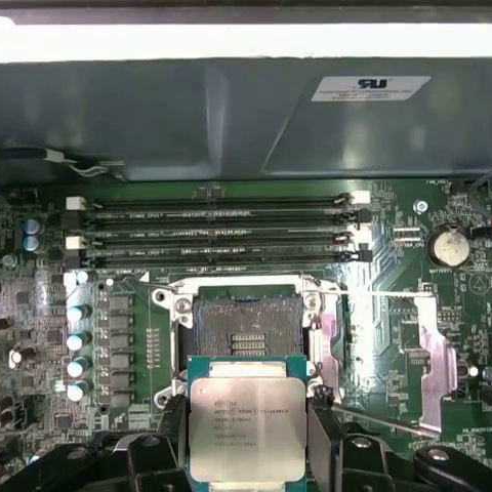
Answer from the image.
(1) Not the length, the width: how wide is the coin battery, in inches?
Solution: 0.9 inches
(2) Say the depth of the coin battery.
a. 13.2 inches b. 8.8 inches
Solution: b
(3) Which is at a greater distance from the camera, the open socket or the cpu?
a. the open socket b. the cpu
Solution: a
